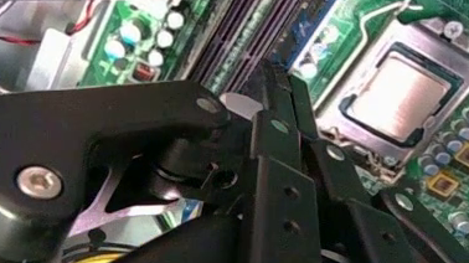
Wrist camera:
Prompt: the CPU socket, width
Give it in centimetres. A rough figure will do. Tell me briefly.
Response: About 6 cm, judging by the image.

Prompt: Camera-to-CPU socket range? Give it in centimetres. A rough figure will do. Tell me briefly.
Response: Its depth is about 20 cm.

